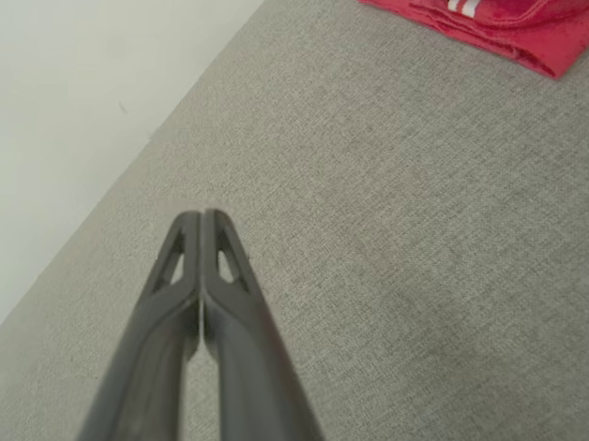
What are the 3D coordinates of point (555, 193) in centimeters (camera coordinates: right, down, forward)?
(8.9, -1.0, 17.5)

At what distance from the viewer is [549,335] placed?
6.15 inches

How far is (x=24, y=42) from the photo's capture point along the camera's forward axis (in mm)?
402

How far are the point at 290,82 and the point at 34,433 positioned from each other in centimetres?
32.7

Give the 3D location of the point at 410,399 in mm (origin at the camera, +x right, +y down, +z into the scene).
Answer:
(40, 63, 172)

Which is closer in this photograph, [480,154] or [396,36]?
[480,154]

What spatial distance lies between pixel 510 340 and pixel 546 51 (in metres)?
0.104

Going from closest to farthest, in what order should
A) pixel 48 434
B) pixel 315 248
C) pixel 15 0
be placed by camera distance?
1. pixel 315 248
2. pixel 48 434
3. pixel 15 0

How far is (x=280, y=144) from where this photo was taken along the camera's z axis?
0.298 m

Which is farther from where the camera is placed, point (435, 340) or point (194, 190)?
point (194, 190)

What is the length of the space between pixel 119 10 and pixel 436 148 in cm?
35.8

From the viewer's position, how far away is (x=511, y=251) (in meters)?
0.174

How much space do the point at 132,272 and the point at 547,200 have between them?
0.905 ft

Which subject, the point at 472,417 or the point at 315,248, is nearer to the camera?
the point at 472,417

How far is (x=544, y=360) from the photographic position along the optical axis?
0.506ft

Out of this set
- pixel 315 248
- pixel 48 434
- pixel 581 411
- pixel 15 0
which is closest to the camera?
pixel 581 411

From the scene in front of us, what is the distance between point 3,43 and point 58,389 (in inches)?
12.74

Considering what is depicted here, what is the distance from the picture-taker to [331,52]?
0.313m

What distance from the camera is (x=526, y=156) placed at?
7.35 inches

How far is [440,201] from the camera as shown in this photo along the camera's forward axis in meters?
0.200

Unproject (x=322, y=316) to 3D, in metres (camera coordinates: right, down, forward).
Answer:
(0.011, 0.042, 0.209)

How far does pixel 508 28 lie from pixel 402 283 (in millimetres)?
107

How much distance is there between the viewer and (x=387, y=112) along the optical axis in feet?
0.807
